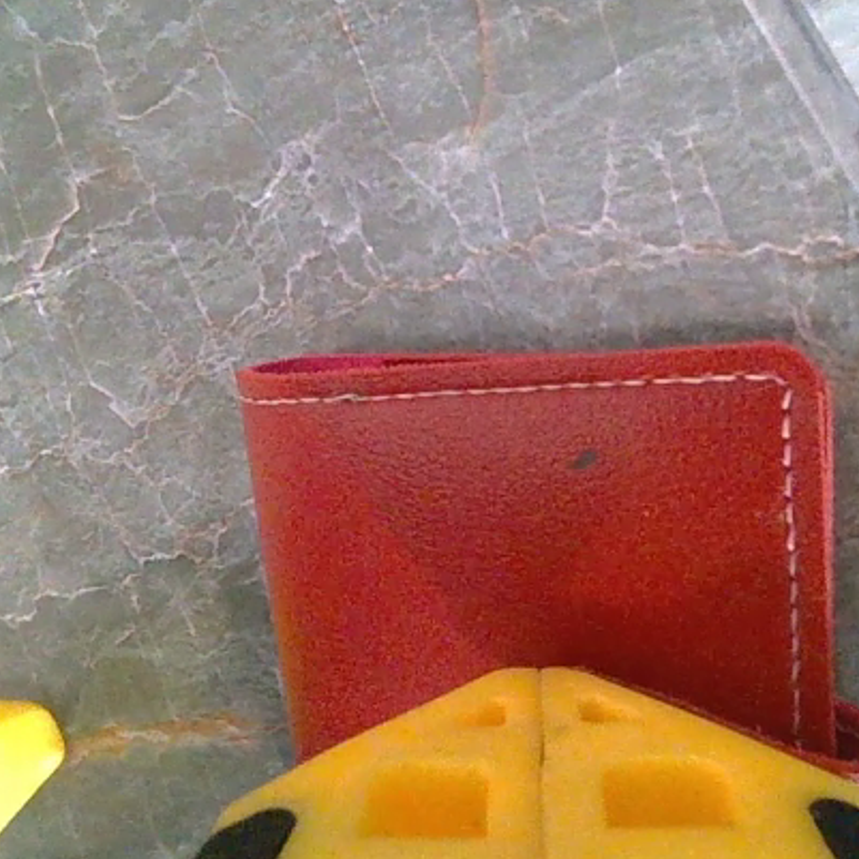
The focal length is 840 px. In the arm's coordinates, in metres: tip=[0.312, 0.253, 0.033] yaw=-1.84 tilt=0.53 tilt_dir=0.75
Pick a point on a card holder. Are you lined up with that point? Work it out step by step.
Card holder: pixel (536, 532)
Where the gripper would land: (612, 637)
Gap right in the picture ≈ -0.003 m
Gap up in the picture ≈ 0.019 m
Picture right, in the arm's axes = (cos(yaw), sin(yaw)) = (cos(-1.84), sin(-1.84)) = (-0.266, -0.964)
Picture up, in the arm's axes = (-sin(yaw), cos(yaw)) = (0.964, -0.266)
Move = gap right · picture right + gap up · picture up = -0.003 · (-0.266, -0.964) + 0.019 · (0.964, -0.266) = (0.019, -0.002) m
Target = tip + move = (0.312, 0.253) + (0.019, -0.002) = (0.331, 0.251) m
Length of the move = √(0.019² + (-0.002)²) = 0.019 m
Lined up (within 0.02 m)? 0.019 < 0.02, so yes
